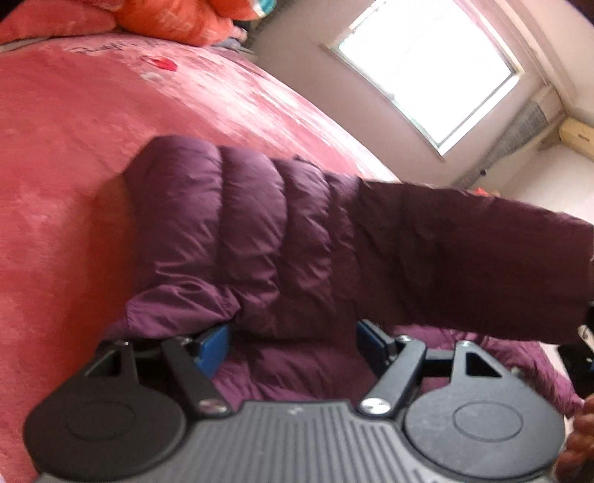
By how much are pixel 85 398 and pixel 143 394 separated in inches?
0.69

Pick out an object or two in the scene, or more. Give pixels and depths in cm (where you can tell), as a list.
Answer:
- sleeve (463, 253)
- pink bed cover (74, 148): 16.4 cm

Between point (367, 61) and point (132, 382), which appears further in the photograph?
point (367, 61)

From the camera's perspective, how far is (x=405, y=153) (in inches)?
80.53

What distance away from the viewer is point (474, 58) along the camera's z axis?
1.495 metres

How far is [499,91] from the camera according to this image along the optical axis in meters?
1.581

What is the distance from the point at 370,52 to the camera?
1678mm

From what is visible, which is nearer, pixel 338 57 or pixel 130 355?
pixel 130 355

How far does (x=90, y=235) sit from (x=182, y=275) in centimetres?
8.3

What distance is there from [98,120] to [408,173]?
2.337 metres

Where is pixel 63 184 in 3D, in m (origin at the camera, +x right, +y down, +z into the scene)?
(-0.168, -0.055, 0.142)

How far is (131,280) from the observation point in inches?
5.80

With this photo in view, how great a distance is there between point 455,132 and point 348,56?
3.631ft

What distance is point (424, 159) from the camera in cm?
204.8

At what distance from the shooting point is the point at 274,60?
5.628 feet

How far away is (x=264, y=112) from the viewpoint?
20.07 inches

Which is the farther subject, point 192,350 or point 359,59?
point 359,59

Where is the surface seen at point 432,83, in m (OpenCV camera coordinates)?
(1.145, -1.475, 1.731)
